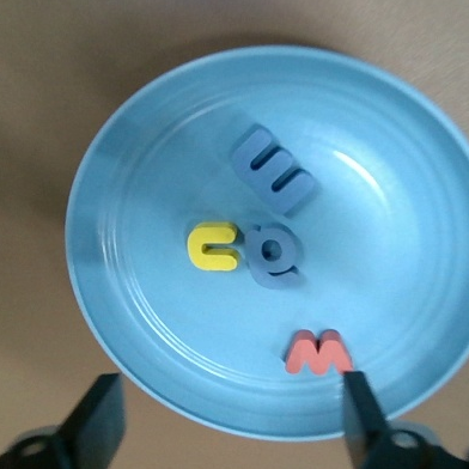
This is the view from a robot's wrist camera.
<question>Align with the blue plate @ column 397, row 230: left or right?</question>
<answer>I'd say right.</answer>
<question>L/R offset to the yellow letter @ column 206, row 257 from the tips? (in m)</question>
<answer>About 0.016 meters to the left.</answer>
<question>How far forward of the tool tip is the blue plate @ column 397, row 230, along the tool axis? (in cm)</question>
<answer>6.0 centimeters or so.</answer>
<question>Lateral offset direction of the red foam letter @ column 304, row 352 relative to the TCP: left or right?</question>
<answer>Should be right.</answer>
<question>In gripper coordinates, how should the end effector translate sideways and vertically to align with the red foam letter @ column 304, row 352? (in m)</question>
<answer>Shift 0.033 meters to the right and 0.020 meters down.</answer>
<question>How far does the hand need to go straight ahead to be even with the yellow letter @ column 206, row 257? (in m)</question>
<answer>About 0.067 meters.</answer>
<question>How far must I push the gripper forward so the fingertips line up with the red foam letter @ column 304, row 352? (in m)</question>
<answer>That'd be 0.077 meters.</answer>
